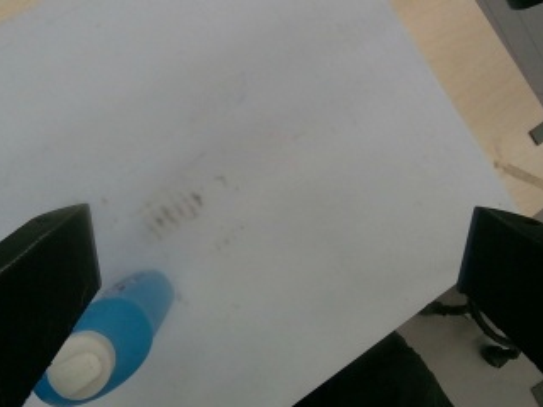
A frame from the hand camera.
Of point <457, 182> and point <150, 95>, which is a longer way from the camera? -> point <457, 182>
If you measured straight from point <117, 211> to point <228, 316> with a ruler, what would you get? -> 15.8 cm
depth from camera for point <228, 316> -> 38.1 cm
